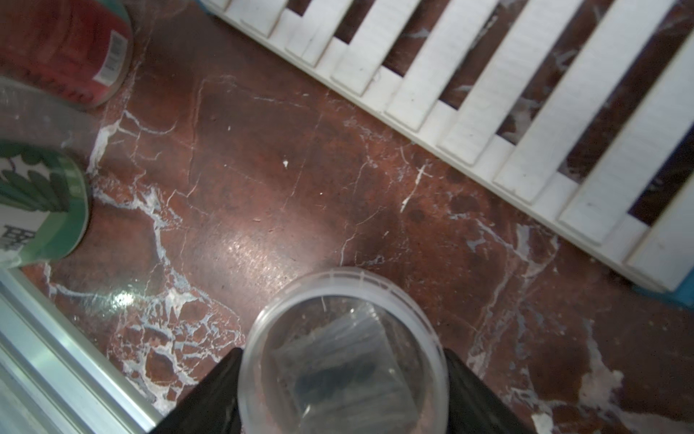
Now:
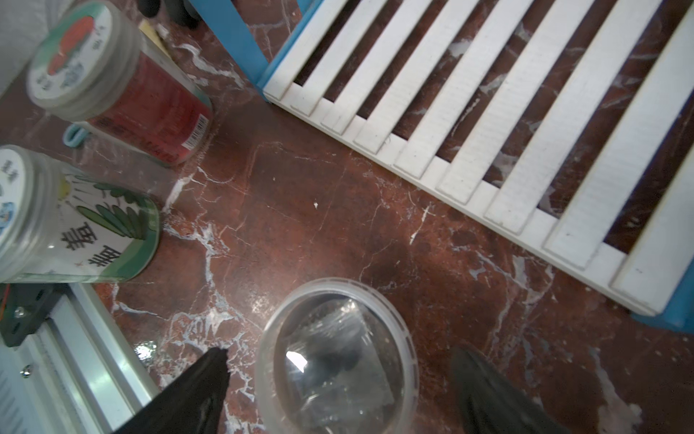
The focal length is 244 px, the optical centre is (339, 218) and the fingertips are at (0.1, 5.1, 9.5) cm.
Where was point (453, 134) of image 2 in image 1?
[461, 68]
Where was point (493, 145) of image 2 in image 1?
[513, 86]
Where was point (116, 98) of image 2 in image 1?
out of view
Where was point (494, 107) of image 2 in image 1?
[521, 29]
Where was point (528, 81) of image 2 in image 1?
out of view
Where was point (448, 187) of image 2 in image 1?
[453, 144]
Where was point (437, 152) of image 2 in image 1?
[441, 95]
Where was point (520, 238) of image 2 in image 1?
[532, 208]
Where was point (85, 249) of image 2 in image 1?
out of view
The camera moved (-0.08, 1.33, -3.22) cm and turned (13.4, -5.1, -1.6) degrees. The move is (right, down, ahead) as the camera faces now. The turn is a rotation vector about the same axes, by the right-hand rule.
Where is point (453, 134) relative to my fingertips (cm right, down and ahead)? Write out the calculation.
Match in image 1: (461, 68)
Lens distortion: small
Corrected for the turn = (461, 68) rotated by (-13.4, 5.1, 1.6) degrees = (478, 136)
Disparity in x = 478 - 453 = 25 px
Pixels from centre = 478 - 339 = 139 px
Depth = (focal length * move right - pixels from centre * move ahead) / disparity = (244 * (-0.08) - 139 * (-3.22)) / 25 = (-19.52 - (-447.58)) / 25 = 428.06 / 25 = 17.1 cm
Right of the camera ≈ 8.0 cm
Down from the camera ≈ -5.5 cm
From the fingertips = (right, down, depth) - fingertips = (8.0, -5.5, 17.1) - (0.1, 5.1, 9.5) = (7.9, -10.6, 7.6) cm
If I closed now, would that point be between the fingertips? no
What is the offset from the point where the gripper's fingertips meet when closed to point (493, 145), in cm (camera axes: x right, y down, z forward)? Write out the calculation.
Match in image 1: (513, 86)
Lens distortion: small
Corrected for the turn = (513, 86) rotated by (-13.4, 5.1, 1.6) degrees = (532, 151)
Disparity in x = 532 - 493 = 39 px
Pixels from centre = 532 - 339 = 193 px
Depth = (focal length * move right - pixels from centre * move ahead) / disparity = (244 * (-0.08) - 193 * (-3.22)) / 39 = (-19.52 - (-621.46)) / 39 = 601.94 / 39 = 15.4 cm
Right of the camera ≈ 9.7 cm
Down from the camera ≈ -4.3 cm
From the fingertips = (right, down, depth) - fingertips = (9.7, -4.3, 15.4) - (0.1, 5.1, 9.5) = (9.6, -9.4, 5.9) cm
If I closed now, would that point be between the fingertips? no
